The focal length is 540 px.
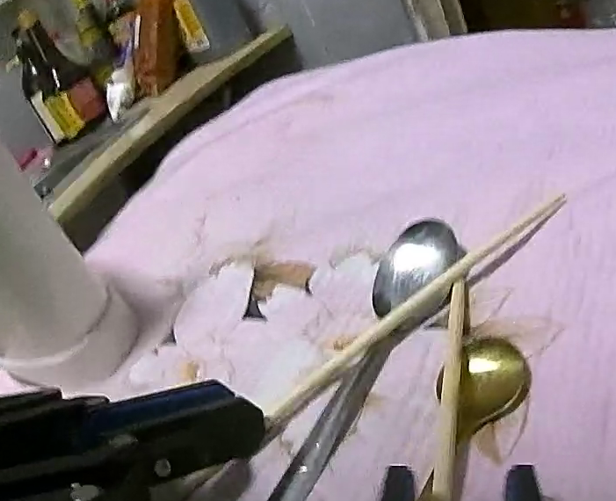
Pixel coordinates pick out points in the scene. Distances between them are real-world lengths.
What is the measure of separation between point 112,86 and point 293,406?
825mm

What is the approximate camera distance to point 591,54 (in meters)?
0.299

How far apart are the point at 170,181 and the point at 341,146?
14.2 cm

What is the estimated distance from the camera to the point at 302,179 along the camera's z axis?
0.308m

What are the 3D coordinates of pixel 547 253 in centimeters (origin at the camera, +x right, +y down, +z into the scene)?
(8.6, 0.0, 18.2)

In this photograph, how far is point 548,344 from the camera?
0.499 feet

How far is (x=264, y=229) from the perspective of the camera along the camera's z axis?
0.933ft

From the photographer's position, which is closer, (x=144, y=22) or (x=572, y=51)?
(x=572, y=51)

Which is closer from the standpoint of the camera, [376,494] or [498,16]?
[376,494]

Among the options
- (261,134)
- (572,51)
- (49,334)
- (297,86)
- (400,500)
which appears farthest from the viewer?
(297,86)

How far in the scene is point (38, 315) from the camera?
0.247 m

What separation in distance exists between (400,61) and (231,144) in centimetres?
13.7

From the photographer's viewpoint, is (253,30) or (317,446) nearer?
(317,446)

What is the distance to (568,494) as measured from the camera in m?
0.110

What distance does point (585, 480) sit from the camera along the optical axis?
11.1 centimetres

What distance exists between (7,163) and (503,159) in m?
0.235

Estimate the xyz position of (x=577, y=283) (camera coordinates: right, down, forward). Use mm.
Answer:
(90, 9, 165)

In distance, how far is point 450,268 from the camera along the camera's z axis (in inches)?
7.41

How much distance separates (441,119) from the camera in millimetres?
297

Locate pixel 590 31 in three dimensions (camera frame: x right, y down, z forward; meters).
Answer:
(0.191, -0.170, 0.334)

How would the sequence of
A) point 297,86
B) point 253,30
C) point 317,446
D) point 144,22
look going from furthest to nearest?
point 253,30, point 144,22, point 297,86, point 317,446

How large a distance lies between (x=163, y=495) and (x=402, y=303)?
10.8 cm

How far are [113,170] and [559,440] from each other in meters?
0.577
